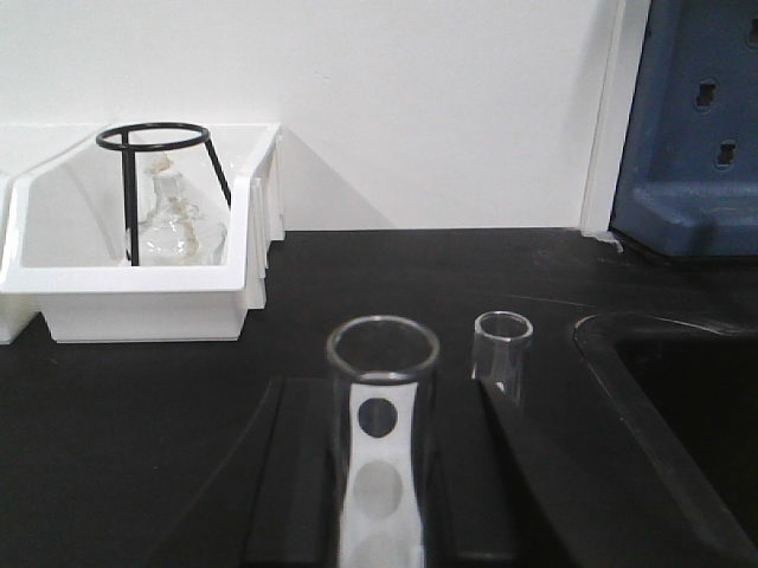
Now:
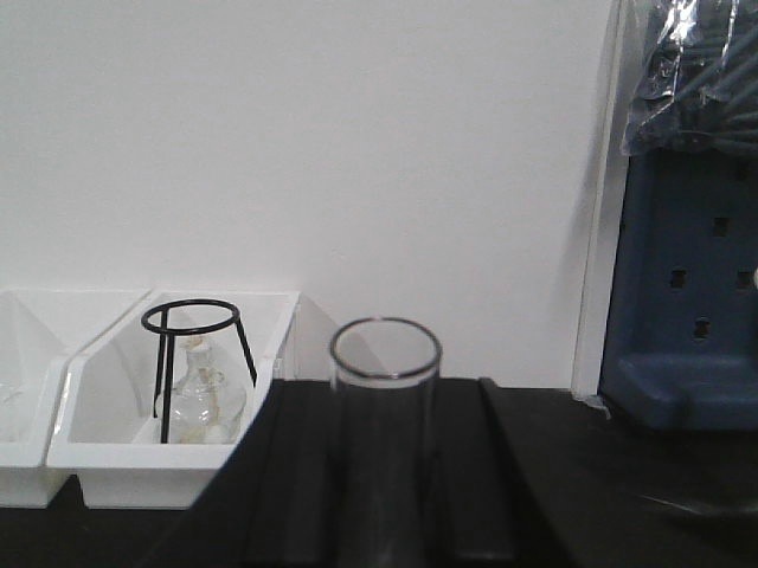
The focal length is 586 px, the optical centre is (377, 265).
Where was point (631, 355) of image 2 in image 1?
[648, 185]
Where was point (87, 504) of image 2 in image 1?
[55, 339]
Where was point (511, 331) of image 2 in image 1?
[516, 165]
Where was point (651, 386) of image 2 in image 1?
[671, 212]
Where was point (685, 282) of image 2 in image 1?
[713, 98]
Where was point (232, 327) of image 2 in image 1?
[202, 146]
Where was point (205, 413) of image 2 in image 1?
[181, 245]
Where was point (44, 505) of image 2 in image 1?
[7, 341]
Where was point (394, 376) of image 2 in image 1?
moved
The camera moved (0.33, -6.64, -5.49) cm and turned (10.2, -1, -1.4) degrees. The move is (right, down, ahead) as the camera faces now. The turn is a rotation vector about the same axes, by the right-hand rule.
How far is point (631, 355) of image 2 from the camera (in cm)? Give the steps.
Match in image 1: (648, 185)
Lens distortion: small
Without the rotation = (648, 185) rotated by (-10.2, 1, 1.4) degrees = (659, 296)
Shift in y = 296 − 355 = -59 px
Pixels from centre = 296 − 265 = 31 px
Depth = (focal length × move down − pixels from centre × move ahead) ÷ shift = (586 × (-6.64) − 31 × (-5.49)) ÷ (-59) = (-3891.04 − (-170.19)) ÷ (-59) = -3720.85 ÷ (-59) = 63.1 cm
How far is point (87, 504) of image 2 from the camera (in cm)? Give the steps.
Match in image 1: (55, 339)
Lens distortion: small
Without the rotation = (55, 339) rotated by (-10.2, 1, 1.4) degrees = (53, 439)
Shift in y = 439 − 504 = -65 px
Pixels from centre = 439 − 265 = 174 px
Depth = (focal length × move down − pixels from centre × move ahead) ÷ shift = (586 × (-6.64) − 174 × (-5.49)) ÷ (-65) = (-3891.04 − (-955.26)) ÷ (-65) = -2935.78 ÷ (-65) = 45.2 cm
